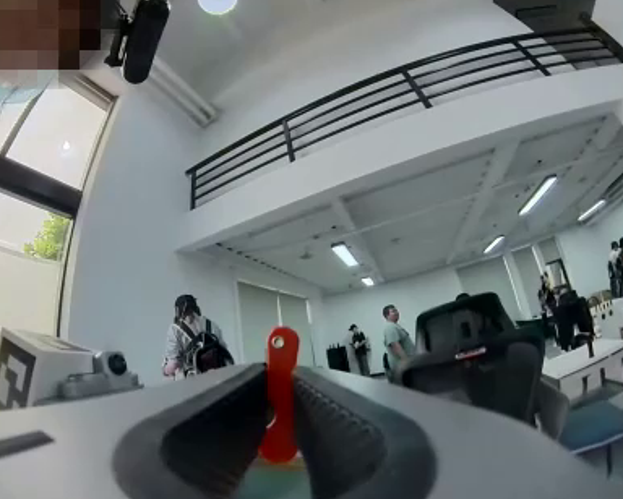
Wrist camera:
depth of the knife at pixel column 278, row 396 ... 0.10 meters.
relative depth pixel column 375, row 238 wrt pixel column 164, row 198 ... 1.20 meters.
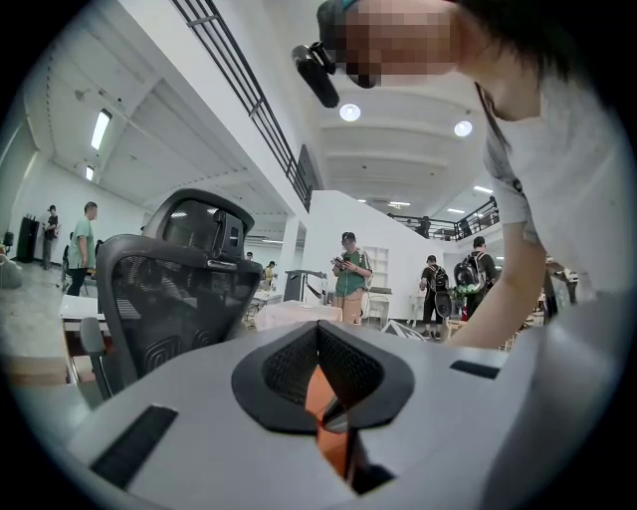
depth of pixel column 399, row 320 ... 3.20 meters.
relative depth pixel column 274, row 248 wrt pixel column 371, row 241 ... 1.43 meters.
